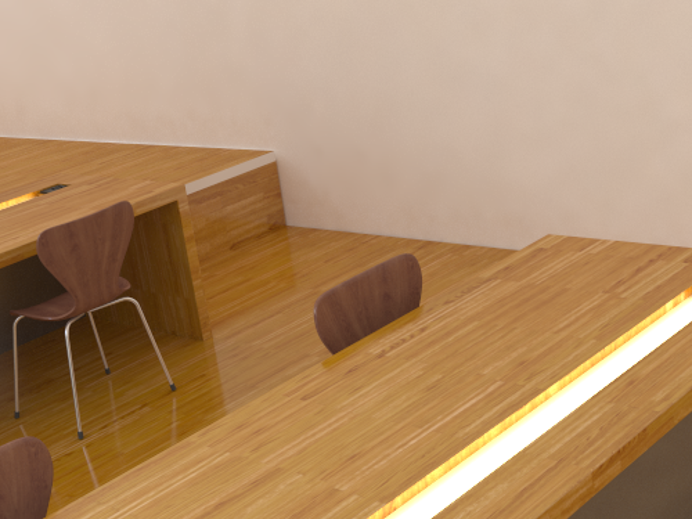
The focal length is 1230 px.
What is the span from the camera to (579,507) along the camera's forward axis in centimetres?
203

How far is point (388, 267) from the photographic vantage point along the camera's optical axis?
9.76ft

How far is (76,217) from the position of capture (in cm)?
421

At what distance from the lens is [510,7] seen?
483 cm

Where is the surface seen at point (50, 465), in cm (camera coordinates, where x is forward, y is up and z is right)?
(229, -39, -56)

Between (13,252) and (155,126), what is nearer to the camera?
(13,252)

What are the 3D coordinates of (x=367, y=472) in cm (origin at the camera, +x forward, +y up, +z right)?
(214, -37, 4)

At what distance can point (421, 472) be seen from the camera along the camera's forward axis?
6.94 feet

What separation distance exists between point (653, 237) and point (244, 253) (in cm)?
187

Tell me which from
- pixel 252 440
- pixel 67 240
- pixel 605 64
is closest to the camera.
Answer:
pixel 252 440

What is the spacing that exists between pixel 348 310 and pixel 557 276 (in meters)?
0.52

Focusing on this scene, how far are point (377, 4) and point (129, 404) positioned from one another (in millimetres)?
2108

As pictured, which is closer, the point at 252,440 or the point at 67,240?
the point at 252,440

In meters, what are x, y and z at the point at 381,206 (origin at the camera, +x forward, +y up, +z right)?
(5.59, 0.24, 0.16)

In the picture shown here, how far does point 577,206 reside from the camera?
4.92m

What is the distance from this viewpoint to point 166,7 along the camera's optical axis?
20.0ft

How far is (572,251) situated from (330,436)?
1098 millimetres

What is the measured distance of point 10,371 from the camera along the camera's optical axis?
4.59 m

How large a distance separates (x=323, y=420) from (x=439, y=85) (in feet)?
9.87

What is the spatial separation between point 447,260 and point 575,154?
69 cm

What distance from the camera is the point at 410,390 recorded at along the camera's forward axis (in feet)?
8.04

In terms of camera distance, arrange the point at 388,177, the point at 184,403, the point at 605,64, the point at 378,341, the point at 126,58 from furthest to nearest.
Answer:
the point at 126,58
the point at 388,177
the point at 605,64
the point at 184,403
the point at 378,341
